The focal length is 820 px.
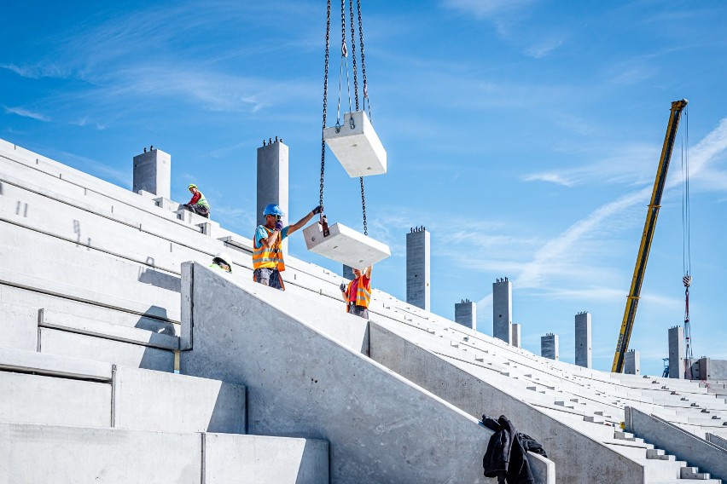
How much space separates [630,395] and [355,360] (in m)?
15.7

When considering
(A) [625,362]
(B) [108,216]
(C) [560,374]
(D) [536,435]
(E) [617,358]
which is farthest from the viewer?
(A) [625,362]

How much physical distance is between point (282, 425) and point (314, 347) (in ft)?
2.32

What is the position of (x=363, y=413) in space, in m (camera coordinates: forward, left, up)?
(6.53, 0.00, -1.37)

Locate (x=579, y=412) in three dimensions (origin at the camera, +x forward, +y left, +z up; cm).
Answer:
(1115, -295, -233)

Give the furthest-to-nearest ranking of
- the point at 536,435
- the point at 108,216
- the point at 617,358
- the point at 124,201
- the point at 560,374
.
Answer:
the point at 617,358
the point at 560,374
the point at 124,201
the point at 108,216
the point at 536,435

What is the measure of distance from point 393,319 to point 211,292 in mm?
8129

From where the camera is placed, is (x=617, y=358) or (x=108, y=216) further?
(x=617, y=358)

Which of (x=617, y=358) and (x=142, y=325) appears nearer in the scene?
(x=142, y=325)

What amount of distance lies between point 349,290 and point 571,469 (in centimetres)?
484

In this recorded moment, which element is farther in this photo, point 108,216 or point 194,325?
point 108,216

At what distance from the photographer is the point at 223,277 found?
23.6 feet

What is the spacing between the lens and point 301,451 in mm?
6133

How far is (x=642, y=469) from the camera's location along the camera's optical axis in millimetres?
7730

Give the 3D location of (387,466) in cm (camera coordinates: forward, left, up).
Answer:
(643, -19, -177)

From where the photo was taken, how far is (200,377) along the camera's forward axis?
6965 millimetres

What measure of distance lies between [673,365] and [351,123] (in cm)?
3043

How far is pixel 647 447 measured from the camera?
1117cm

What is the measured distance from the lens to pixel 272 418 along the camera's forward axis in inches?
268

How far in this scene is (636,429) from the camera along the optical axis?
12.1 m

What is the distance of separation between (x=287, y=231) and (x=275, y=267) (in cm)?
53

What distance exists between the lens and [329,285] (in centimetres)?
1552

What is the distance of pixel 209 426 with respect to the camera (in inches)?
248
